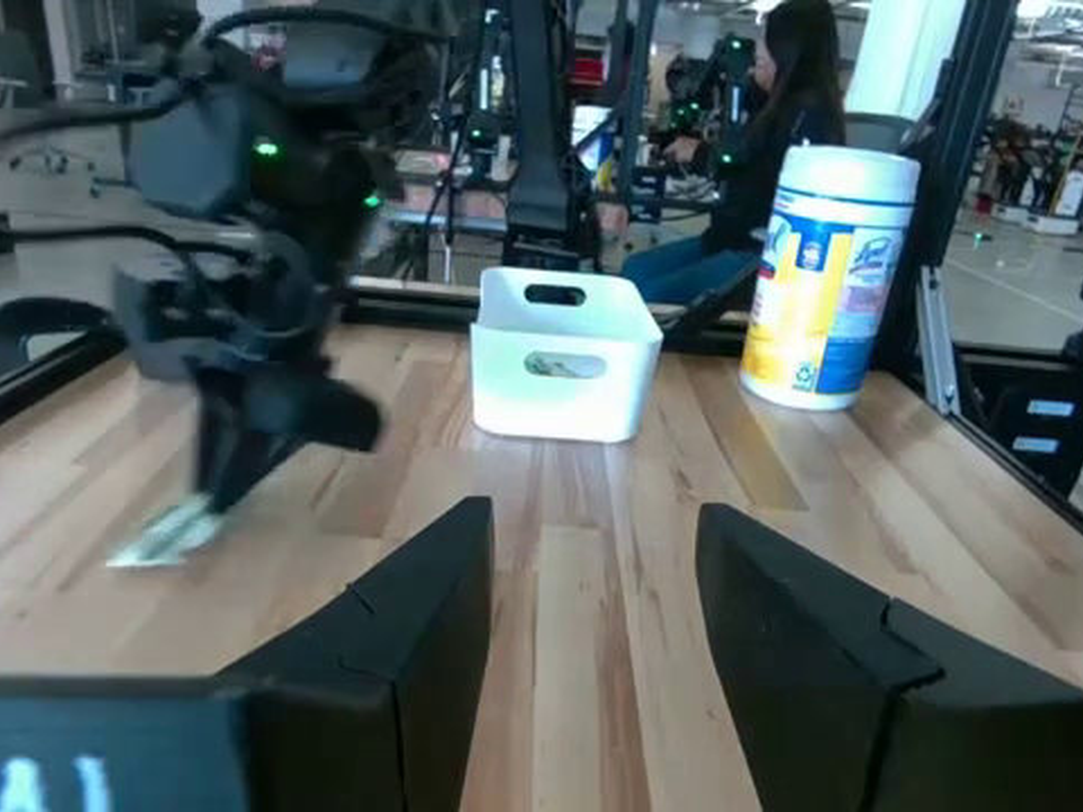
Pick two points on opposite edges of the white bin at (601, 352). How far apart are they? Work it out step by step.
Actual span ≈ 12.9 cm
Edge pixels: (473, 348), (655, 364)
Apparent span = sqrt((655 - 473)^2 + (364 - 348)^2) = 183 px
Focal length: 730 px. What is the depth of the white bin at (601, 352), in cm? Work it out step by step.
Depth = focal length * actual span / apparent span = 730 * 12.9 / 183 = 51.5 cm
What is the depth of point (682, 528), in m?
0.448
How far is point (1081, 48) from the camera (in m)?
3.876
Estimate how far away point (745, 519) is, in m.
0.099
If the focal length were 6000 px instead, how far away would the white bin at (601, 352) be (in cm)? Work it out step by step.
Depth = focal length * actual span / apparent span = 6000 * 12.9 / 183 = 423.0 cm
